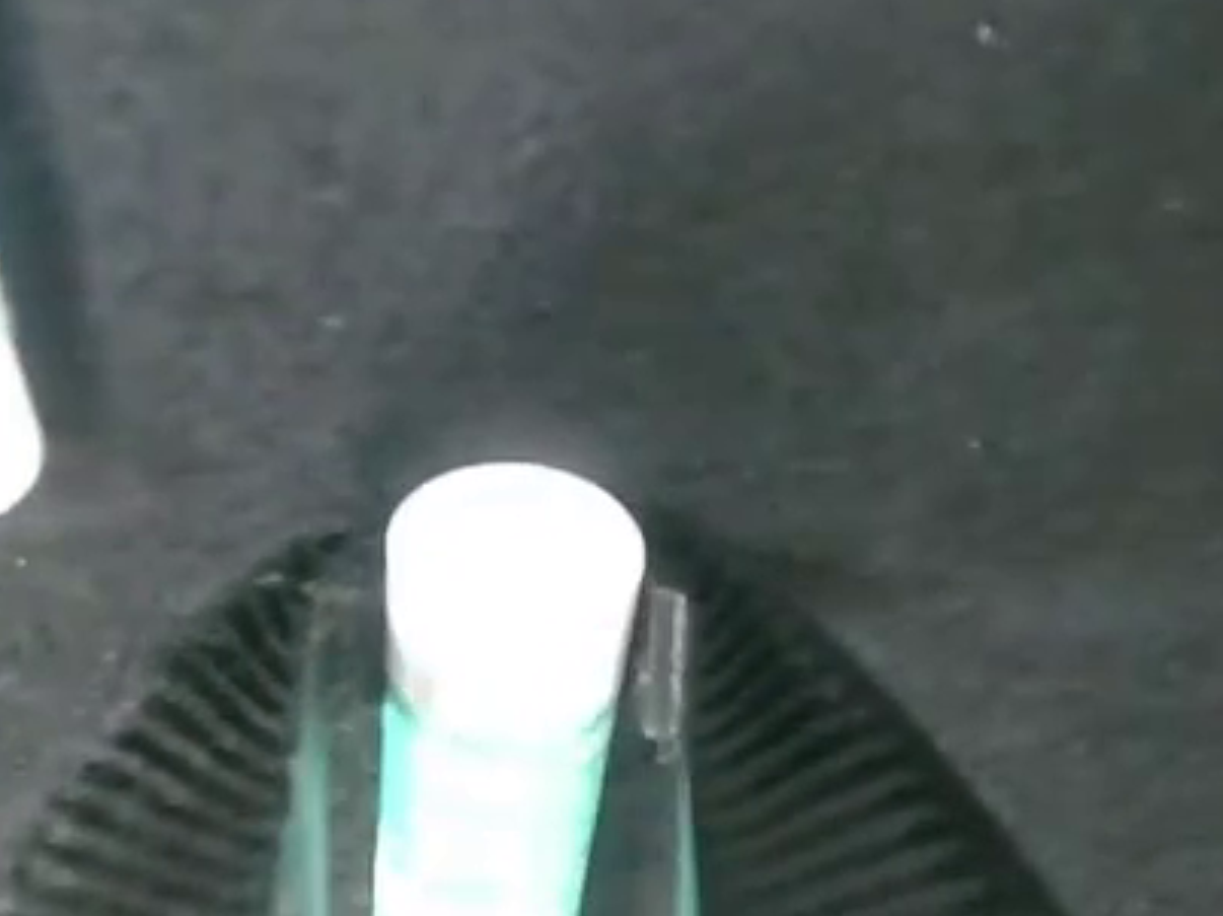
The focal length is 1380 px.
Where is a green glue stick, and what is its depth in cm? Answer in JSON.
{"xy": [515, 561], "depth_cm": 11.5}
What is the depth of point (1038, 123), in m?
0.09
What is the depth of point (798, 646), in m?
0.11
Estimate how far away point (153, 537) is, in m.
0.12
